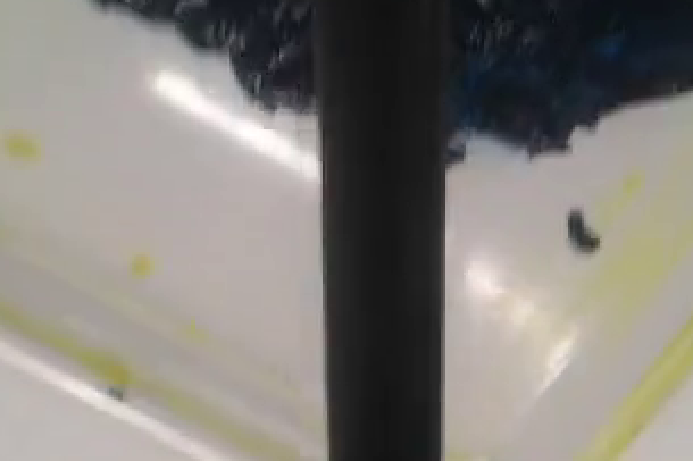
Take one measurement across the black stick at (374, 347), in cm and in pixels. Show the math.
Real size ≈ 1.1 cm
Edge pixels: (326, 347), (441, 347)
Apparent size = 441 − 326 = 115 px
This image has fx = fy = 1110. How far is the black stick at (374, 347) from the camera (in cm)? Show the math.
Depth = focal length × real size ÷ apparent size = 1110 × 1.1 ÷ 115 = 10.6 cm
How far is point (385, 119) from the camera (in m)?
0.096
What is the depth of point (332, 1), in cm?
9.5
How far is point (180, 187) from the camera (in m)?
0.234
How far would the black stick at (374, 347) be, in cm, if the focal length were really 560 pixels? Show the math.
Depth = focal length × real size ÷ apparent size = 560 × 1.1 ÷ 115 = 5.4 cm
